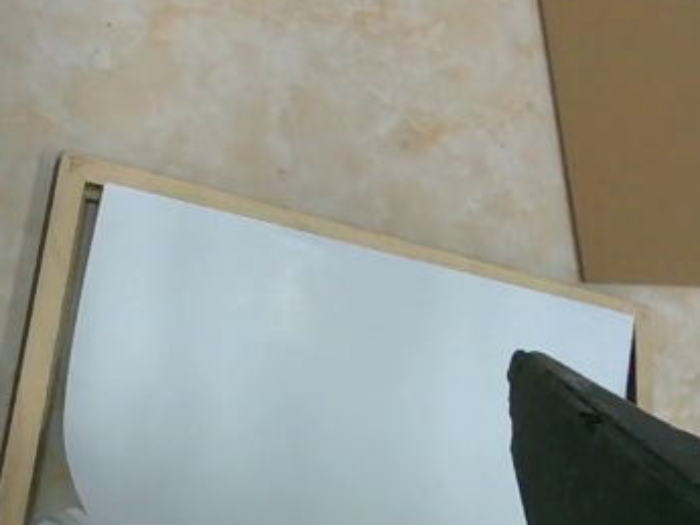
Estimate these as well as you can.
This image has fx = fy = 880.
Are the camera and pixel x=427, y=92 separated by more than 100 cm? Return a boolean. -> false
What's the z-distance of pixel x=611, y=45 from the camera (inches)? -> Roughly 29.3 in from the viewpoint.
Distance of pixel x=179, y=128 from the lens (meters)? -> Around 0.537 m.
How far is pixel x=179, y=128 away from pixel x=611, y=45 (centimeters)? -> Looks like 39.1 cm.
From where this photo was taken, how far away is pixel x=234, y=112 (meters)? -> It's roughly 0.559 m from the lens.
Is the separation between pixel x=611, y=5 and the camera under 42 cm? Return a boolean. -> false
